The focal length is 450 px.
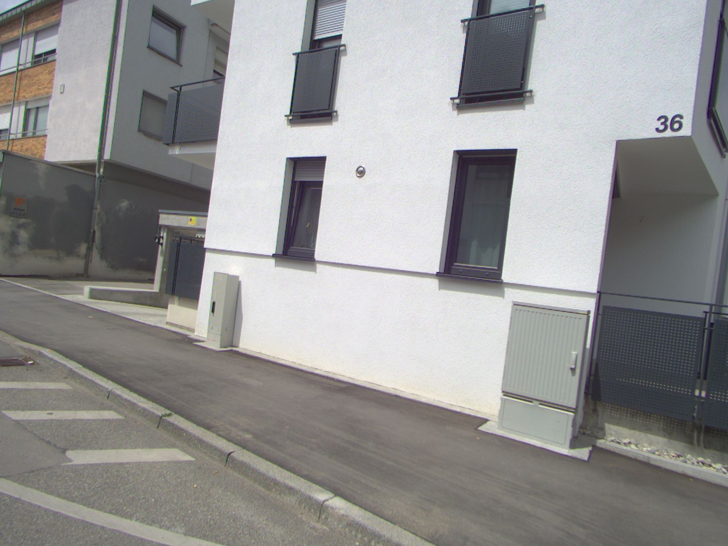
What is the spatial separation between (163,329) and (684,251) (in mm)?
8923

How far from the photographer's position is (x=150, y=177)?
16.3 m

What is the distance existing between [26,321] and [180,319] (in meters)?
2.56

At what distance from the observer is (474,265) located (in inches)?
237

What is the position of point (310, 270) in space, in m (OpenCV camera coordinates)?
(-0.85, -0.03, 7.01)

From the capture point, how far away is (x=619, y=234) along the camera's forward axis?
7.08 meters

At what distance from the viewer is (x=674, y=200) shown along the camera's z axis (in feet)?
22.1

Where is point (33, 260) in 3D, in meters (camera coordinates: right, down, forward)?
(-9.91, -0.37, 13.42)

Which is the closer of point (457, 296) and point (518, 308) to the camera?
point (518, 308)

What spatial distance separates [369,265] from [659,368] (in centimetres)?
363

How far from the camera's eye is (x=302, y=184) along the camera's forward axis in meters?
7.64

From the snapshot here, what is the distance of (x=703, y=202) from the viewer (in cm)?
653

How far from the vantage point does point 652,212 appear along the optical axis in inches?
270

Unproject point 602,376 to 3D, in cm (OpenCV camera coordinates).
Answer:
(260, 109, 488)

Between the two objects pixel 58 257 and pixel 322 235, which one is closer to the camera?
pixel 322 235

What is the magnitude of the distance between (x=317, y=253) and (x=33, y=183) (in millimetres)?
11202

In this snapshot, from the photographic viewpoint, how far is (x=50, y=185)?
13.6 meters

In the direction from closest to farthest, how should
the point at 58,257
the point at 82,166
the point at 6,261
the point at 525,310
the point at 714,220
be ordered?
the point at 525,310 → the point at 714,220 → the point at 6,261 → the point at 58,257 → the point at 82,166

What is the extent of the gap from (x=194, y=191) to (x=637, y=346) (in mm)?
16848

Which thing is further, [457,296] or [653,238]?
[653,238]

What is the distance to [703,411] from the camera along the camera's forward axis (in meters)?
4.46

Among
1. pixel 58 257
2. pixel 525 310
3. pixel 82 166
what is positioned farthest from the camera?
pixel 82 166

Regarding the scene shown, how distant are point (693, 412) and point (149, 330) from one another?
27.2 ft
